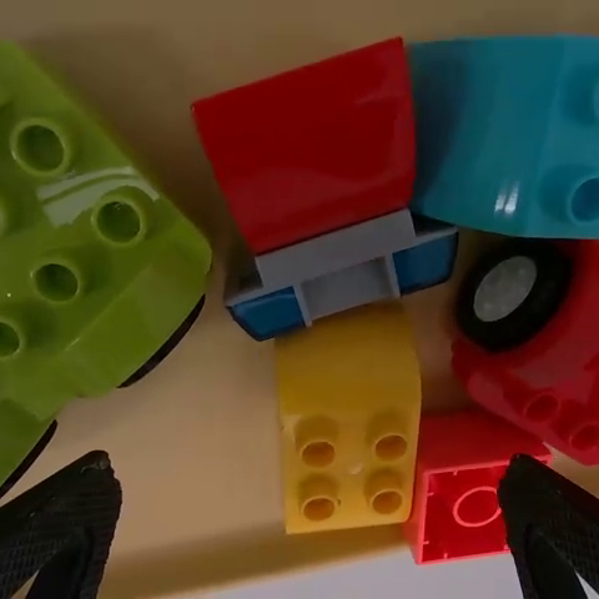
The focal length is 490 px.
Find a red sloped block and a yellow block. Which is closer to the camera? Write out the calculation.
Red sloped block: at (312, 144), depth ≈ 7.8 cm
Yellow block: at (348, 417), depth ≈ 10.8 cm
Compare the depths: 7.8 < 10.8
Answer: red sloped block
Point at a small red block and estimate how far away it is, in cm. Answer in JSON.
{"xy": [463, 493], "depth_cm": 11.9}
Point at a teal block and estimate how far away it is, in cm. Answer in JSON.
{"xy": [530, 131], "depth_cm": 7.9}
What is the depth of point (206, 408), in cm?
12.6
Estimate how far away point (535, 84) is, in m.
0.077
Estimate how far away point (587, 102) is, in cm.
7.6
